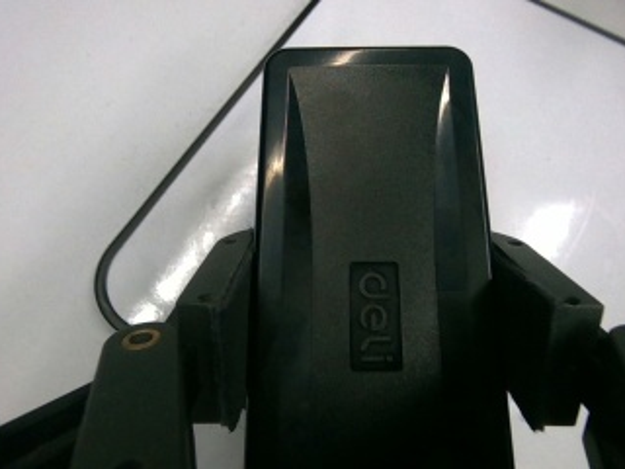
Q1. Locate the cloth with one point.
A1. Not in view

